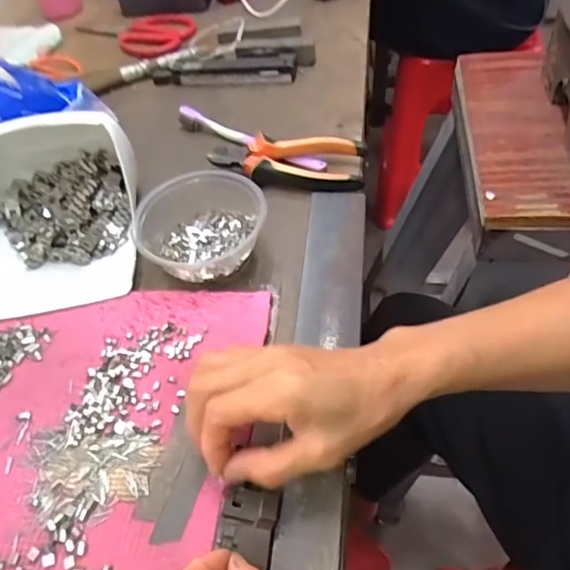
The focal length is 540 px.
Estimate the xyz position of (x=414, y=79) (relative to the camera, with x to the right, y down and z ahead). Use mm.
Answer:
(285, -450, 1177)

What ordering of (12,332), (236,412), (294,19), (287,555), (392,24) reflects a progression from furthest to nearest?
(392,24), (294,19), (12,332), (287,555), (236,412)

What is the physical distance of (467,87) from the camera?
2.137 ft

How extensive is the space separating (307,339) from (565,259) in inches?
12.27

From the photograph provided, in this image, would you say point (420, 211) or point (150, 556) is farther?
point (420, 211)

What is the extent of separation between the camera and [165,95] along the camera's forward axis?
2.080 ft

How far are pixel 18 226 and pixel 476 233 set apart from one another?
45.0 centimetres

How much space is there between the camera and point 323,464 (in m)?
0.294

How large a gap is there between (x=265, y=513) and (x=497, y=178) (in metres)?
0.402

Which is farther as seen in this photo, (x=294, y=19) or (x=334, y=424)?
(x=294, y=19)

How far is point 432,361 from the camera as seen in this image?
0.312 meters

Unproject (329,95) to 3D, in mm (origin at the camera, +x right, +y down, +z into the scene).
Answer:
(51, -218, 617)

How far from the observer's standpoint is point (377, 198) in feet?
4.768

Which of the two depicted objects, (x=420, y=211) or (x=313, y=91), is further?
(x=420, y=211)

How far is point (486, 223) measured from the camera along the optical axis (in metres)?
0.522

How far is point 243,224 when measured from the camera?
46.0 centimetres

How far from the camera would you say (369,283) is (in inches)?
42.91

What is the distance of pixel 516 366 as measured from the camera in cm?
32.2

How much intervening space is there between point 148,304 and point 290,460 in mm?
195

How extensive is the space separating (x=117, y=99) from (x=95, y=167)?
17.2 centimetres

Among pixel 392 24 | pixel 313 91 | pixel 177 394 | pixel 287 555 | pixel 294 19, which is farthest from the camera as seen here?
pixel 392 24

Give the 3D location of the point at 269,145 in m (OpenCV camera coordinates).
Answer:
(-0.015, -0.133, 0.514)

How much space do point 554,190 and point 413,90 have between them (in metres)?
0.763
